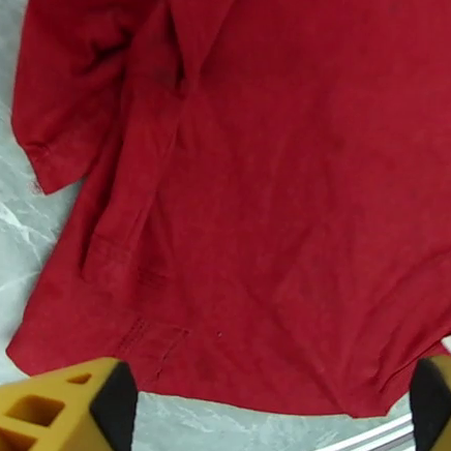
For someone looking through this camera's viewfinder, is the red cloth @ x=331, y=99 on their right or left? Right
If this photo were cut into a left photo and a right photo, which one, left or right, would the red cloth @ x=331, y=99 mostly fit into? Right
